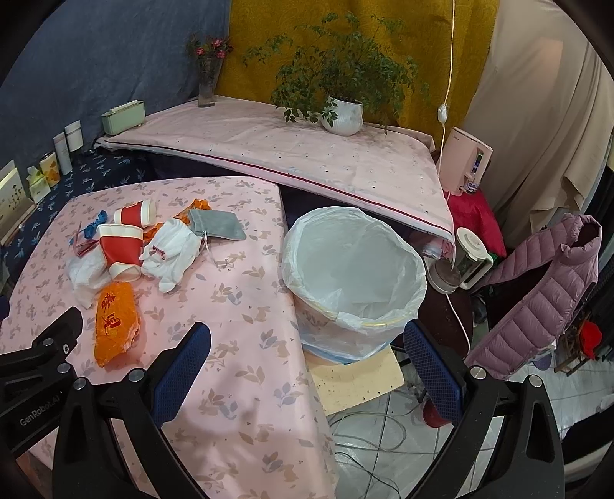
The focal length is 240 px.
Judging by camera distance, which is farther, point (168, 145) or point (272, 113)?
point (272, 113)

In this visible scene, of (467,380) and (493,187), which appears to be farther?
(493,187)

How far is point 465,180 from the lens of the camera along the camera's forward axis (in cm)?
71.8

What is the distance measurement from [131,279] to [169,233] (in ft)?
0.319

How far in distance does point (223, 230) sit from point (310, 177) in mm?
247

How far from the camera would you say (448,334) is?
0.638 metres

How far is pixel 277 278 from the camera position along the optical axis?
35.2 cm

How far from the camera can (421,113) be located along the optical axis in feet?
2.628

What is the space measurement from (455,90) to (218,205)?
940 mm

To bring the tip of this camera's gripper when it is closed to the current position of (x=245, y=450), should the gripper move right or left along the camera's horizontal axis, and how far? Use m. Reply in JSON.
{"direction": "left", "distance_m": 0.069}

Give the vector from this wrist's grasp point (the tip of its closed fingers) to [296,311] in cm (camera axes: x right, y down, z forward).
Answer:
(-1.9, 4.3, 22.0)

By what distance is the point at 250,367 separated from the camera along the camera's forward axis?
256 millimetres

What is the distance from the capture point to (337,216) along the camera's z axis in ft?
1.517

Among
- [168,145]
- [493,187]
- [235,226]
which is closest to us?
[235,226]

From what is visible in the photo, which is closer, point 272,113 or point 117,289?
point 117,289

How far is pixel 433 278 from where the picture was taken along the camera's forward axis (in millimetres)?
751

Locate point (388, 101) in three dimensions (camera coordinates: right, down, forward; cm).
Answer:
(26.8, -52.7, 64.0)

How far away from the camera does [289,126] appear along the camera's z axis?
782mm

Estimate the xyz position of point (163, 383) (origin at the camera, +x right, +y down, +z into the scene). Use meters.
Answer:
(-0.050, 0.043, 0.062)

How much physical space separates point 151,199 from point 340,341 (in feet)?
1.630

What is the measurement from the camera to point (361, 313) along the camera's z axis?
21.94 inches

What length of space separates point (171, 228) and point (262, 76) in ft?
3.548

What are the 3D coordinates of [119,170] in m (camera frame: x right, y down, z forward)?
(-0.689, -0.319, 0.621)

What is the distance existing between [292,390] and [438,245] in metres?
0.460

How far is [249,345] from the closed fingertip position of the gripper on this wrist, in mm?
180

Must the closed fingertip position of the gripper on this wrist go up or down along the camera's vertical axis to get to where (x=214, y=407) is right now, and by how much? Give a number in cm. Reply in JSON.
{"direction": "down", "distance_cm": 13.2}

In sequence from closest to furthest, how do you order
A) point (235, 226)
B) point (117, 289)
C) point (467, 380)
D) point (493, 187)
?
point (467, 380) → point (117, 289) → point (235, 226) → point (493, 187)
